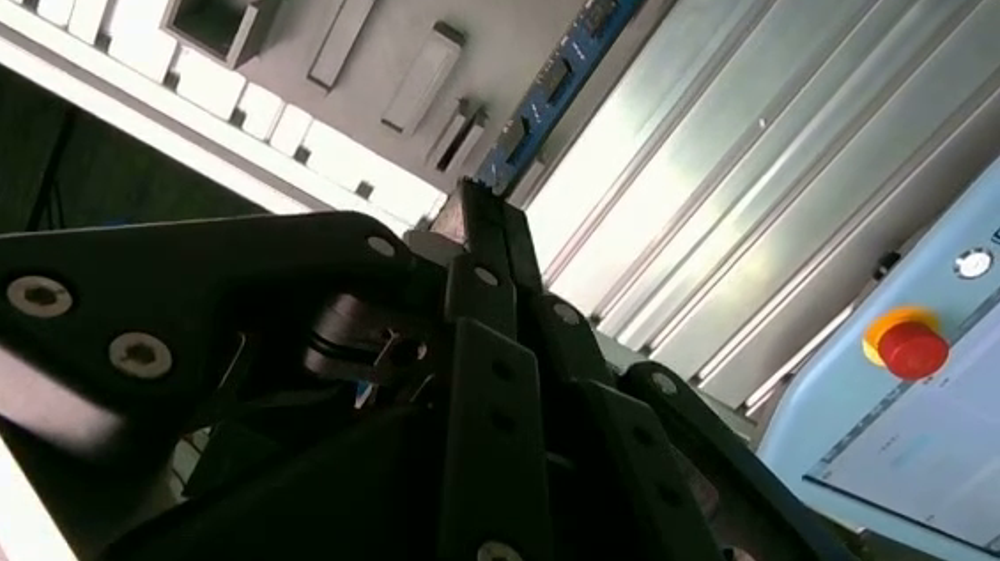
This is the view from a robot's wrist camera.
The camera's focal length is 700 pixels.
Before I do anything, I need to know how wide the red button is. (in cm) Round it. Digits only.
3
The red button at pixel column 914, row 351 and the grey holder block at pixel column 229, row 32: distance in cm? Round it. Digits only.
38
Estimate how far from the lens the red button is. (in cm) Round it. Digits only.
35
